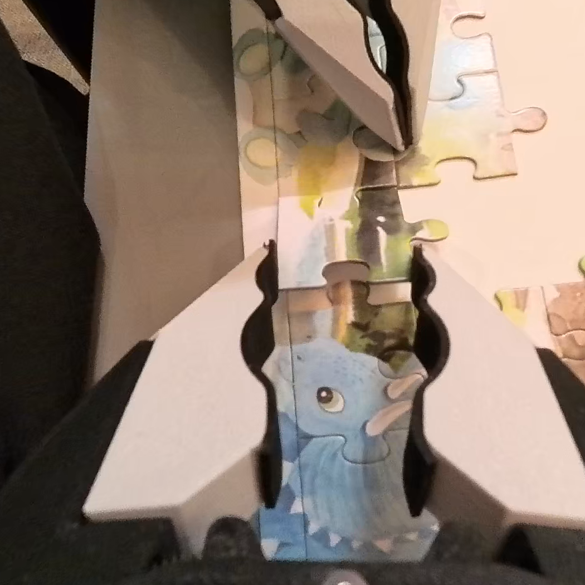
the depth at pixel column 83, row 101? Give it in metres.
0.224
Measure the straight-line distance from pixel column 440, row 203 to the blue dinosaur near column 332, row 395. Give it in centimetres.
8.4
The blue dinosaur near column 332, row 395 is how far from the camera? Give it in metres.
0.162
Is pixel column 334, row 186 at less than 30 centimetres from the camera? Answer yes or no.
yes
